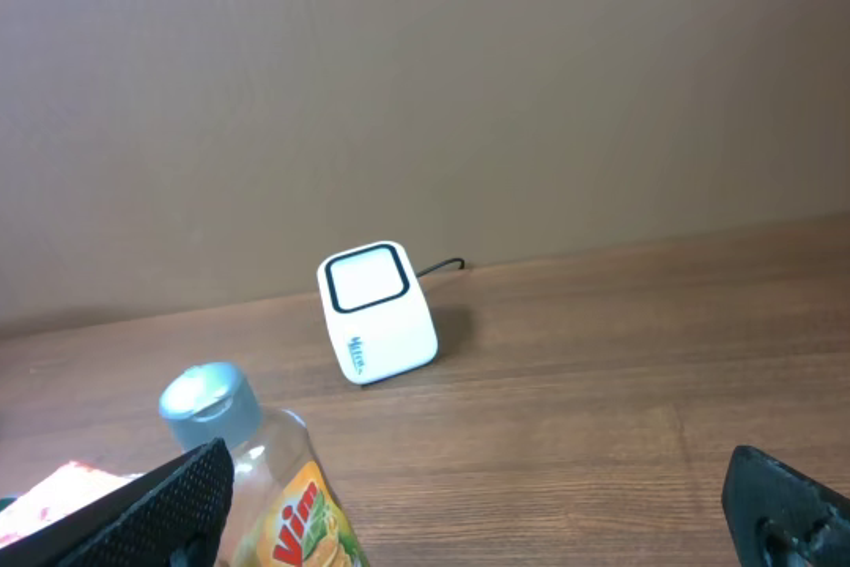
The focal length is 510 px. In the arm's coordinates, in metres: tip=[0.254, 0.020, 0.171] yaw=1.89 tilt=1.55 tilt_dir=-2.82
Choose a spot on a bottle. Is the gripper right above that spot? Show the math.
Bottle: pixel (285, 526)
Spot straight below the gripper: below the picture
Offset right in the picture ≈ -0.097 m
Offset up in the picture ≈ 0.072 m
Picture right, in the arm's axes = (cos(yaw), sin(yaw)) = (cos(1.89), sin(1.89)) = (-0.314, 0.949)
Picture up, in the arm's axes = (-sin(yaw), cos(yaw)) = (-0.949, -0.314)
Move = offset right × picture right + offset up × picture up = -0.097 × (-0.314, 0.949) + 0.072 × (-0.949, -0.314) = (-0.038, -0.115) m
Goal = tip + move = (0.254, 0.020) + (-0.038, -0.115) = (0.216, -0.095) m
Distance to move = √((-0.038)² + (-0.115)²) = 0.121 m
Lined up (within 0.02 m)? 0.121 ≥ 0.02, so no
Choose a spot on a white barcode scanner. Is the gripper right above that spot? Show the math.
White barcode scanner: pixel (383, 337)
Spot straight below the gripper: below the picture
Offset right in the picture ≈ -0.116 m
Offset up in the picture ≈ 0.312 m
Picture right, in the arm's axes = (cos(yaw), sin(yaw)) = (cos(1.89), sin(1.89)) = (-0.314, 0.949)
Picture up, in the arm's axes = (-sin(yaw), cos(yaw)) = (-0.949, -0.314)
Move = offset right × picture right + offset up × picture up = -0.116 × (-0.314, 0.949) + 0.312 × (-0.949, -0.314) = (-0.260, -0.208) m
Goal = tip + move = (0.254, 0.020) + (-0.260, -0.208) = (-0.006, -0.188) m
Distance to move = √((-0.260)² + (-0.208)²) = 0.333 m
Lined up (within 0.02 m)? 0.333 ≥ 0.02, so no
